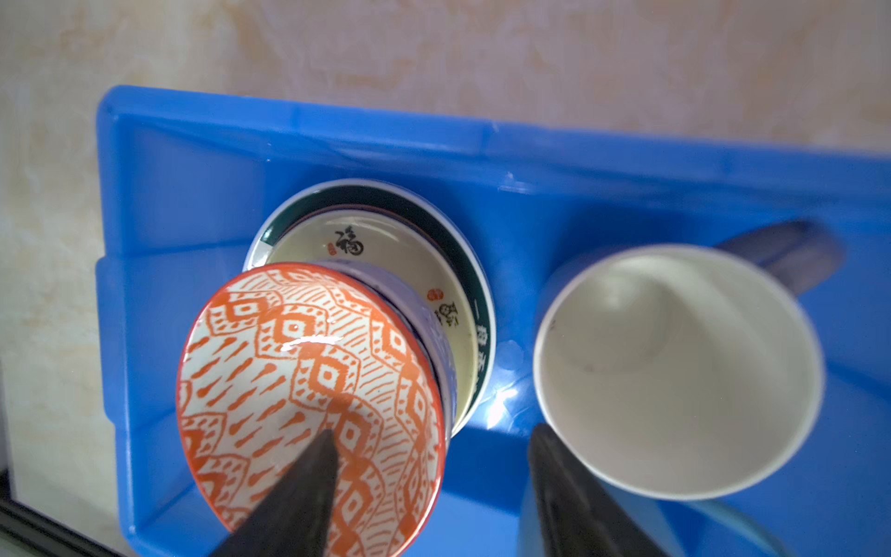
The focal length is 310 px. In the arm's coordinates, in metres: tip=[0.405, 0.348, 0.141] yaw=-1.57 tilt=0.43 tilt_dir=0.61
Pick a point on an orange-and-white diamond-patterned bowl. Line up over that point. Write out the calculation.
Orange-and-white diamond-patterned bowl: pixel (304, 358)
Where the gripper would land: (450, 391)
Error right in the picture ≈ -0.082 m
Error up in the picture ≈ -0.004 m
Picture right, in the arm's axes = (cos(yaw), sin(yaw)) = (cos(-1.57), sin(-1.57)) = (0.001, -1.000)
Picture up, in the arm's axes = (-sin(yaw), cos(yaw)) = (1.000, 0.001)
Move = error right × picture right + error up × picture up = -0.082 × (0.001, -1.000) + (-0.004) × (1.000, 0.001) = (-0.004, 0.082) m
New position = tip + move = (0.405, 0.348) + (-0.004, 0.082) = (0.401, 0.430) m
Length of the move = √((-0.004)² + 0.082²) = 0.082 m
Lined up already (within 0.02 m)? 0.082 ≥ 0.02, so no
